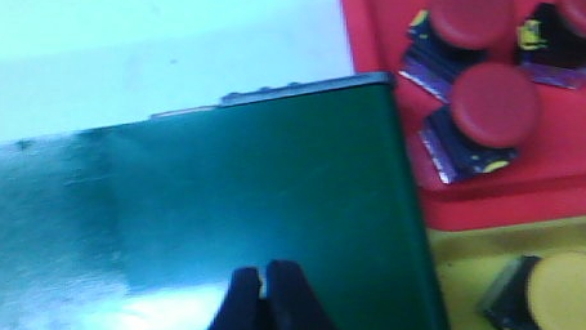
estimated width of the red button at pixel (493, 99): 0.036 meters
lens-to-red button at pixel (493, 99) distance: 0.270 meters
